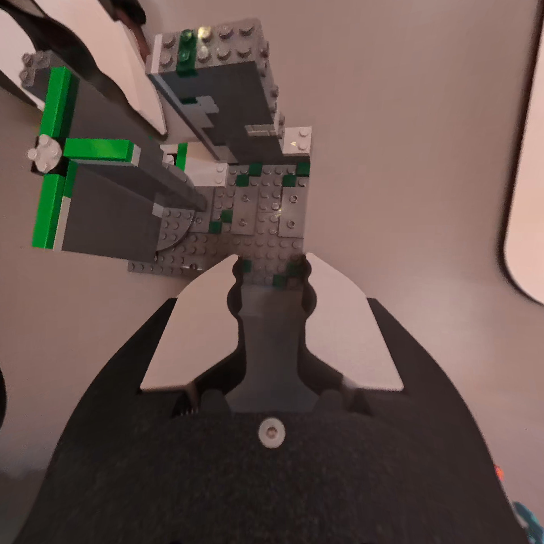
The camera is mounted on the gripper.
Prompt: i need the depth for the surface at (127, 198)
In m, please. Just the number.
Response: 0.130

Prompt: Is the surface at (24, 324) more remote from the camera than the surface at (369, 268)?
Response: yes

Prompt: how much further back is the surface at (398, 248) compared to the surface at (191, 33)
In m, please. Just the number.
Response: 0.050

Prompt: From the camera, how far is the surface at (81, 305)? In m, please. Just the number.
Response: 0.181

